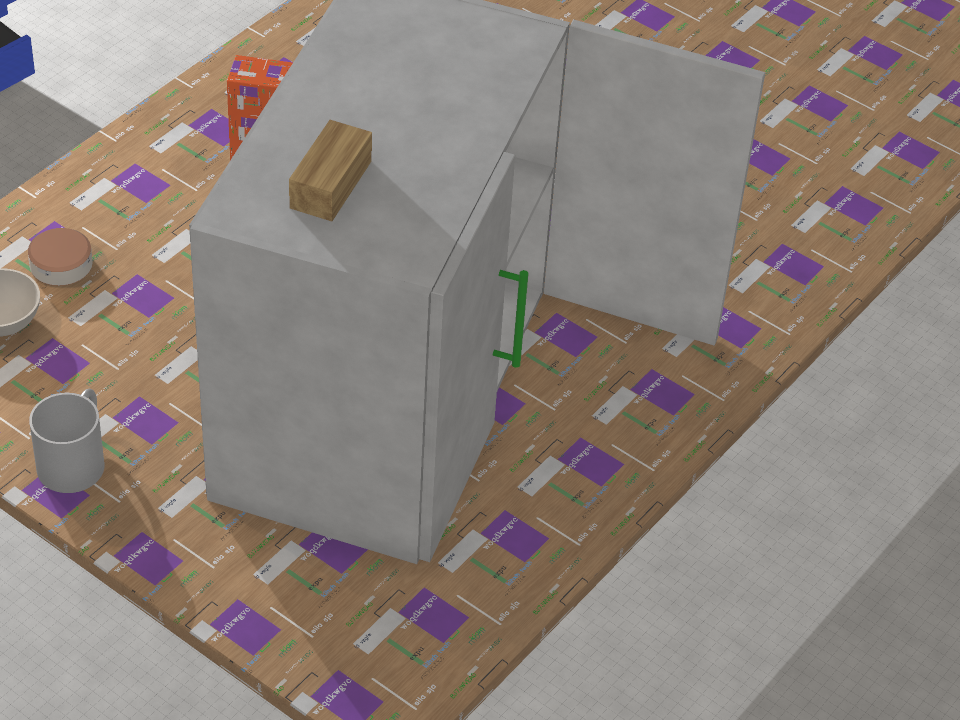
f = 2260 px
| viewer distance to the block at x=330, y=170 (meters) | 2.50 |
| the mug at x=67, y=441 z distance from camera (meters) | 2.88 |
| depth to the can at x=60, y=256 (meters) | 3.07 |
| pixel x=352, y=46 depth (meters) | 2.72 |
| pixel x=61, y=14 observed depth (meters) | 4.46 |
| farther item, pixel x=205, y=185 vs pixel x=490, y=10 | pixel x=205, y=185 |
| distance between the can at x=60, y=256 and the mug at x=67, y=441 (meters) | 0.31 |
